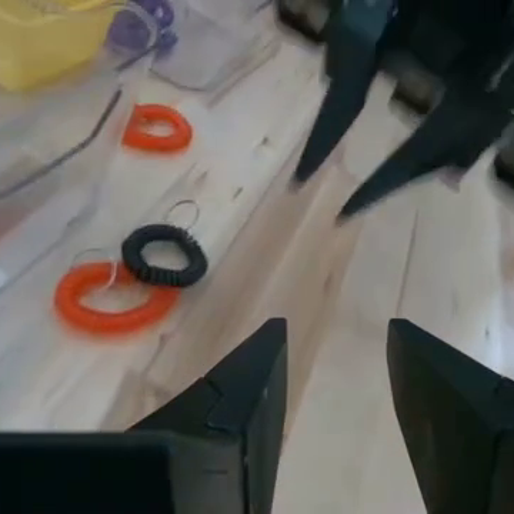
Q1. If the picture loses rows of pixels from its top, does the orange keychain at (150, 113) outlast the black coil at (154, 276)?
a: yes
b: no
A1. b

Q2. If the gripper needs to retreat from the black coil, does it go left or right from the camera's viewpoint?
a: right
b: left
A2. a

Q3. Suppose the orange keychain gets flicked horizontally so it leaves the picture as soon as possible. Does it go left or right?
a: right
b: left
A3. b

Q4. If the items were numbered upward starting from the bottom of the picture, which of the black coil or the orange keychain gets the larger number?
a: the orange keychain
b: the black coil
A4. a

